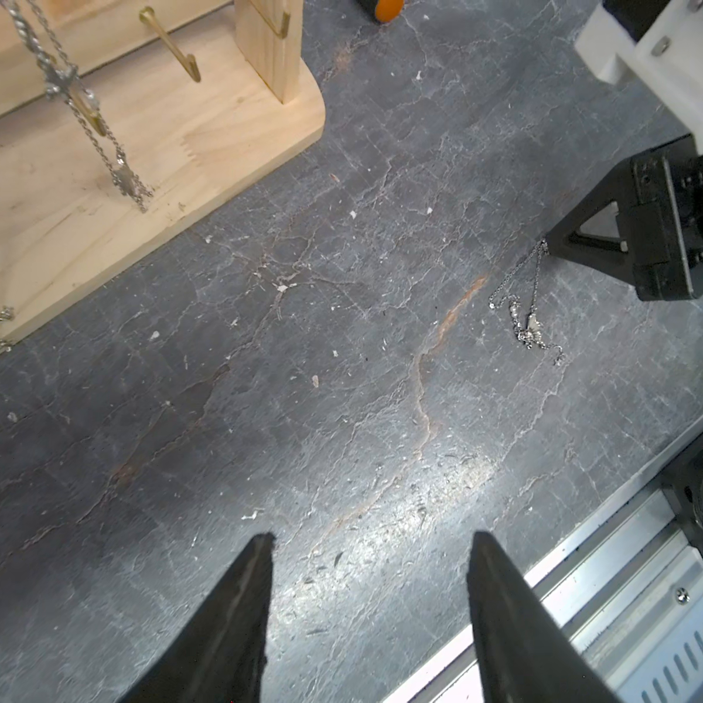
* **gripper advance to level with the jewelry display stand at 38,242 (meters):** 0.130
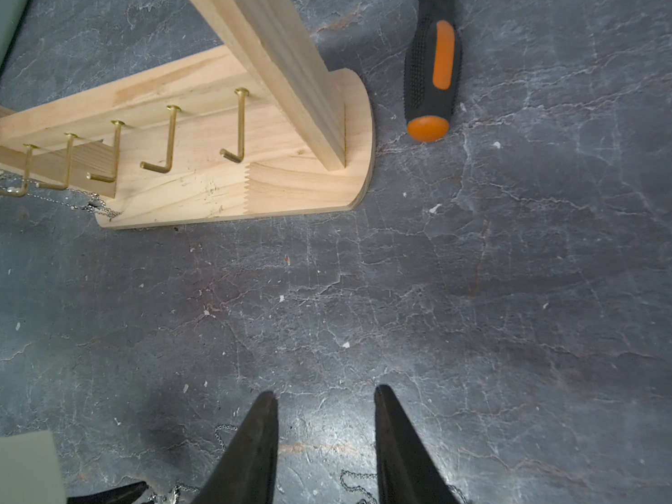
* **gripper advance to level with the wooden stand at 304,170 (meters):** 0.142
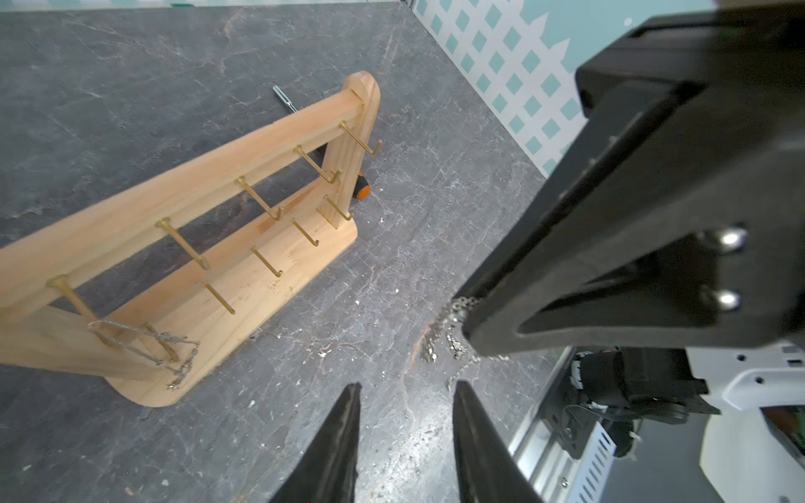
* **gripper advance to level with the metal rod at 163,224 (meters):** 0.059
